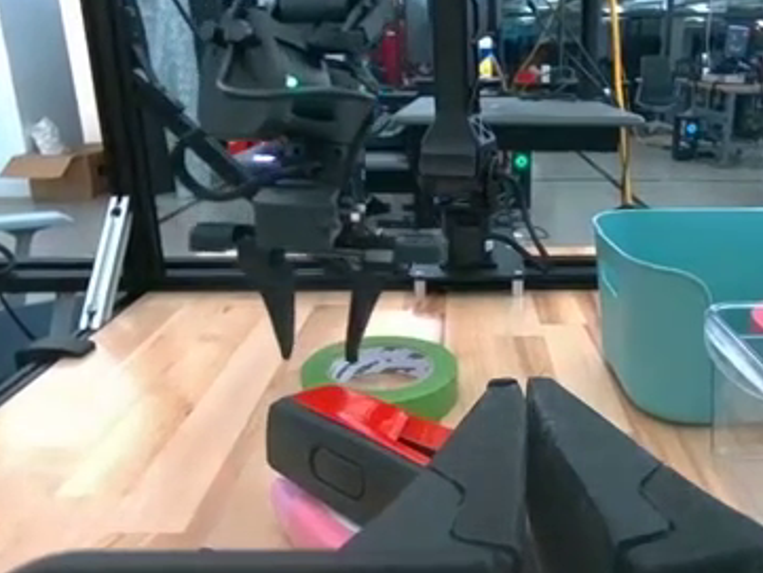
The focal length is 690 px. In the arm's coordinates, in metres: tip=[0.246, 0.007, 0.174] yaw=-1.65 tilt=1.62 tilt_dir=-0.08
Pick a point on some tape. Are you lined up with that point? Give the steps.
Tape: at (404, 371)
Going straight down, the gripper lands: below the picture
Gap right in the picture ≈ -0.053 m
Gap up in the picture ≈ 0.383 m
Picture right, in the arm's axes = (cos(yaw), sin(yaw)) = (cos(-1.65), sin(-1.65)) = (-0.079, -0.997)
Picture up, in the arm's axes = (-sin(yaw), cos(yaw)) = (0.997, -0.079)
Move = gap right × picture right + gap up × picture up = -0.053 × (-0.079, -0.997) + 0.383 × (0.997, -0.079) = (0.386, 0.023) m
Target = tip + move = (0.246, 0.007) + (0.386, 0.023) = (0.632, 0.030) m
Distance to move = √(0.386² + 0.023²) = 0.387 m
Lined up (within 0.02 m)? 0.387 ≥ 0.02, so no
